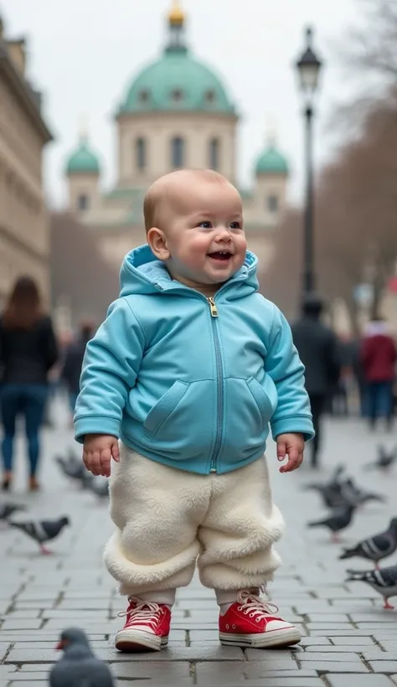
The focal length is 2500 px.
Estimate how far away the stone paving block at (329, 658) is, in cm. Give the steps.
Edge pixels: (296, 657), (360, 658)
Physical span ≈ 20.8 cm
Apparent span = √((360 - 296)² + (658 - 657)²) = 64 px
Distance = focal length × physical span / apparent span = 2500 × 20.8 / 64 = 812.5 cm
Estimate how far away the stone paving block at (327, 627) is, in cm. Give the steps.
Edge pixels: (306, 628), (354, 628)
Physical span ≈ 17.8 cm
Apparent span = 354 - 306 = 48 px
Distance = focal length × physical span / apparent span = 2500 × 17.8 / 48 = 927.1 cm
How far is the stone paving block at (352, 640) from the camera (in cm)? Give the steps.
Edge pixels: (331, 640), (373, 641)
Physical span ≈ 14.6 cm
Apparent span = √((373 - 331)² + (641 - 640)²) = 42 px
Distance = focal length × physical span / apparent span = 2500 × 14.6 / 42 = 869.0 cm
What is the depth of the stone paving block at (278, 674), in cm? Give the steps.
Edge pixels: (244, 674), (322, 682)
Physical span ≈ 23.8 cm
Apparent span = √((322 - 244)² + (682 - 674)²) = 78 px
Distance = focal length × physical span / apparent span = 2500 × 23.8 / 78 = 762.8 cm
